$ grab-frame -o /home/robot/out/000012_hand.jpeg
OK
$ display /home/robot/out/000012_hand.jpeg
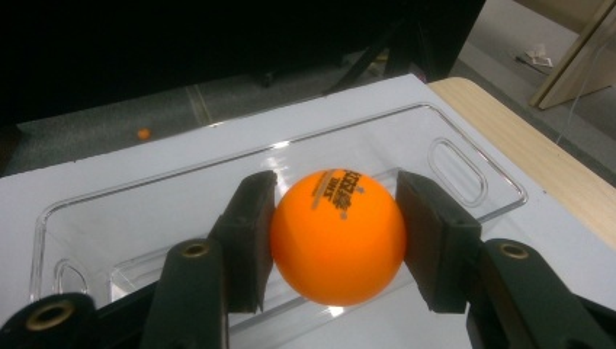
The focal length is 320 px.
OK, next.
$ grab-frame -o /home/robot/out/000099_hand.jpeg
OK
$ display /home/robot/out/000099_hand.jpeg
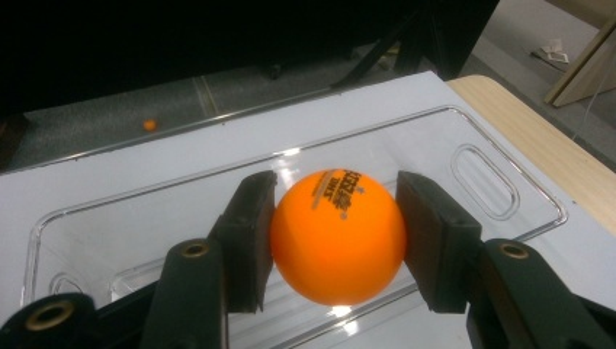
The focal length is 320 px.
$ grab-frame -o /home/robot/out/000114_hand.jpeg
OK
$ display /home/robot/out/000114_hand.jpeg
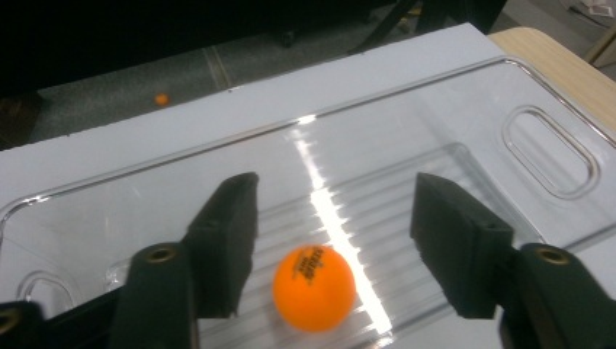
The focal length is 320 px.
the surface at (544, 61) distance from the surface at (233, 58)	1.20 metres.
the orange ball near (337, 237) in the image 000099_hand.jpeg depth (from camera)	0.07 metres.
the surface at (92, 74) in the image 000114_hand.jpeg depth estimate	1.03 metres.
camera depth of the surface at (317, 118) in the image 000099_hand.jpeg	0.31 metres.
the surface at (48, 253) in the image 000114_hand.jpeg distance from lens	0.14 metres.
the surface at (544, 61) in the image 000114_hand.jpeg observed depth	0.31 metres.
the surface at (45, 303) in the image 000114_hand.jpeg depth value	0.13 metres.
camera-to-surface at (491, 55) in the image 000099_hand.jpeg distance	1.67 metres.
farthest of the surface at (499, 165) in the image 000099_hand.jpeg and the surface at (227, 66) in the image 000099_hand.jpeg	The surface at (227, 66) in the image 000099_hand.jpeg.
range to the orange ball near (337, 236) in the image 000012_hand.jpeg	0.07 metres.
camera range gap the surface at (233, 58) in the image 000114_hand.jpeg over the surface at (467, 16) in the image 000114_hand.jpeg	0.17 metres.
